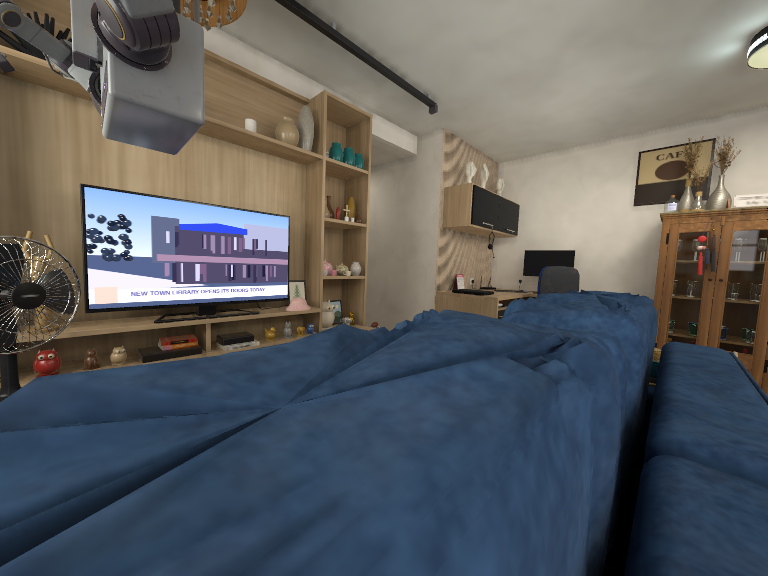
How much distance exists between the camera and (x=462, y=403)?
169mm

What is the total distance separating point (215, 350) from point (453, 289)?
2.48 m

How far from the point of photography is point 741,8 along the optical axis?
1623 millimetres

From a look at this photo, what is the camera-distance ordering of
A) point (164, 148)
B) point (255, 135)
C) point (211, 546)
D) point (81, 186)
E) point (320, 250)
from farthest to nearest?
point (320, 250) → point (255, 135) → point (81, 186) → point (164, 148) → point (211, 546)

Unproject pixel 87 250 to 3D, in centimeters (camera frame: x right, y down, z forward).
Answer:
(-141.8, -17.9, 141.1)

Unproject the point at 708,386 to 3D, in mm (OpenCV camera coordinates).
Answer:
(671, 204, 610)

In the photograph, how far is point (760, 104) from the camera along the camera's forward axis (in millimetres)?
2507

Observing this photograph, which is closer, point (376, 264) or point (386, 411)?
point (386, 411)

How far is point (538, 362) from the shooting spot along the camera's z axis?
25.3 cm

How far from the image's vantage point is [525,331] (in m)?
0.33

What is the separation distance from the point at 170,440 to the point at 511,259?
4.36 m

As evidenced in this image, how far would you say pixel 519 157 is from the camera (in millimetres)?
3894

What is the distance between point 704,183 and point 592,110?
1275 mm

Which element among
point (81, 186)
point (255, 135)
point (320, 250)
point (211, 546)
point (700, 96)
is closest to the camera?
point (211, 546)

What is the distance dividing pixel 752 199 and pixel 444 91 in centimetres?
263.1

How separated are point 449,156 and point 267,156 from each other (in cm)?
198.9

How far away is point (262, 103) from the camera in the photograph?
2.11m

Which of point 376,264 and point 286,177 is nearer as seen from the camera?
point 286,177

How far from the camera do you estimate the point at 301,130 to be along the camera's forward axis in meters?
2.13

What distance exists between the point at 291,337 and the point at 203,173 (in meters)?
1.22

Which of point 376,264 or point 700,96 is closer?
point 700,96

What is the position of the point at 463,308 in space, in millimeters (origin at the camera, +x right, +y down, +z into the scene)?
(822, 212, 3052)

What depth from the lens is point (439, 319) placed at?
14.35 inches
